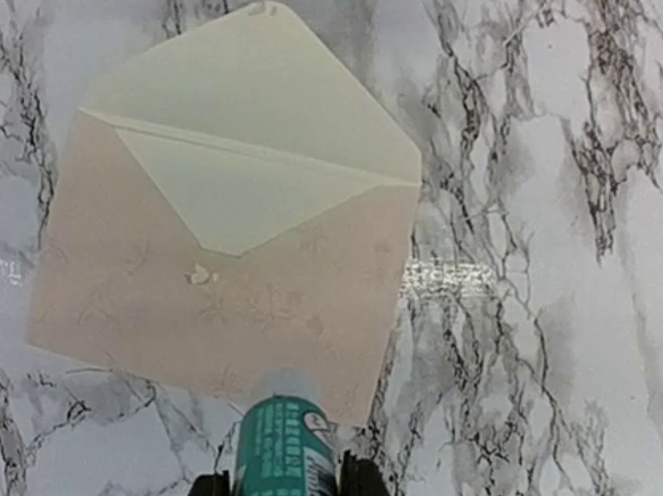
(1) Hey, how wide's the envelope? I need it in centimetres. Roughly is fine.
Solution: 16 centimetres wide.
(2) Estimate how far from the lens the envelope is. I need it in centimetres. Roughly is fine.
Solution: 24 centimetres from the camera.
